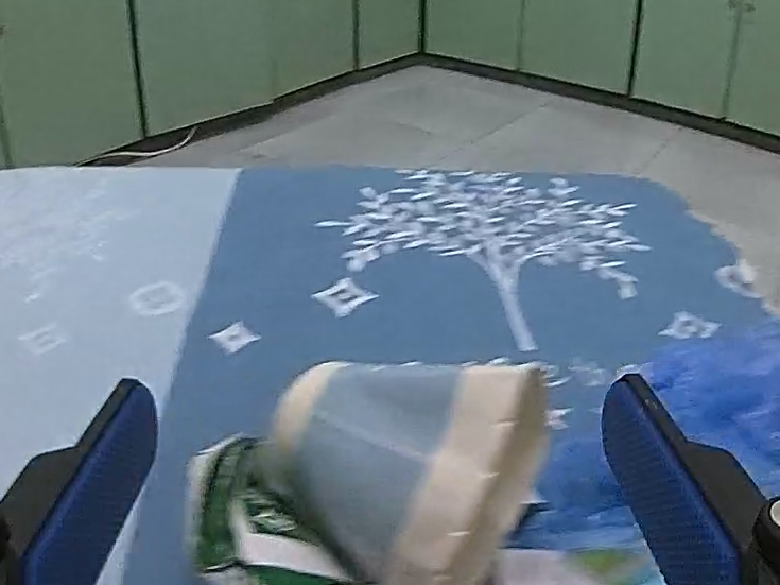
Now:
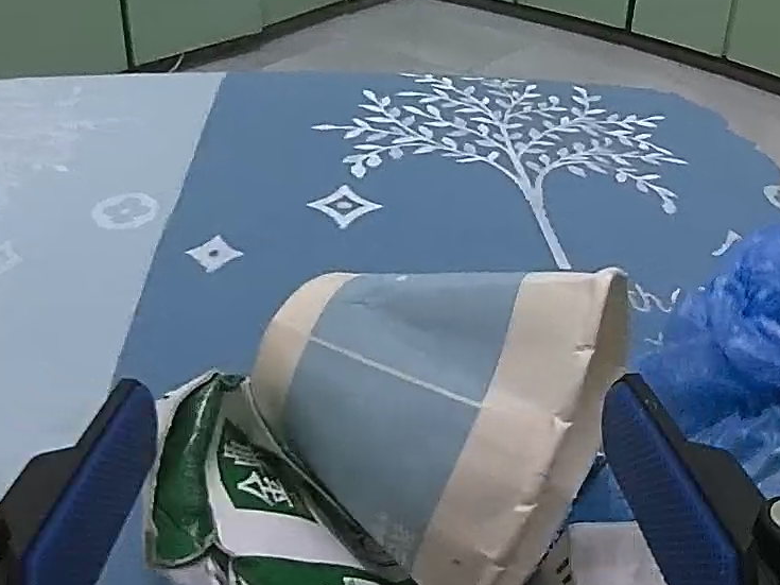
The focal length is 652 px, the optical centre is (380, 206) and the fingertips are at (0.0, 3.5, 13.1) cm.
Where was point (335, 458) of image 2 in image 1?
[327, 499]
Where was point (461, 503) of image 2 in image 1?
[412, 530]
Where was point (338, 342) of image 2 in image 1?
[331, 416]
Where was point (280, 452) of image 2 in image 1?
[288, 495]
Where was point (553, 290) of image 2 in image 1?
[483, 379]
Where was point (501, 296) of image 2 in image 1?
[445, 384]
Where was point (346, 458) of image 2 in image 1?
[334, 499]
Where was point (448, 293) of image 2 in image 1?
[409, 380]
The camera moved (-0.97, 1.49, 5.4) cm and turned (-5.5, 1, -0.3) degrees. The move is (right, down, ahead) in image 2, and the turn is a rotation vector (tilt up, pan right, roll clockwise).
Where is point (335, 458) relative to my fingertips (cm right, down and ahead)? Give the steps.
Same point in image 1: (327, 499)
Lens distortion: too large to triangulate
Depth: about 13.9 cm
Right of the camera: about -1.0 cm
Down from the camera: about 5.7 cm
Offset = (right, down, depth) - fingertips = (-1.0, 5.7, 13.9) - (0.0, 3.5, 13.1) = (-1.0, 2.2, 0.8) cm
Is that point where the fingertips would close? no
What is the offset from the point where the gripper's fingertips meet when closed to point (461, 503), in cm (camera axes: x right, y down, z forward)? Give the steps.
Same point in image 1: (412, 530)
Lens distortion: significant, but it mostly cancels in the depth
With the camera's turn undone = (412, 530) rotated by (5.5, -1, 0.3) degrees = (398, 455)
Shift in x = 398 - 461 = -63 px
Pixels from centre = 398 - 380 = 18 px
Depth = (focal length * move right - pixels from centre * move ahead) / shift = (652 * (-0.97) - 18 * 5.4) / (-63) = (-632.44 - 97.2) / (-63) = -729.64 / (-63) = 11.6 cm
Right of the camera: about 1.6 cm
Down from the camera: about 5.7 cm
Offset = (right, down, depth) - fingertips = (1.6, 5.7, 11.6) - (0.0, 3.5, 13.1) = (1.6, 2.2, -1.5) cm
Is that point where the fingertips would close? maybe
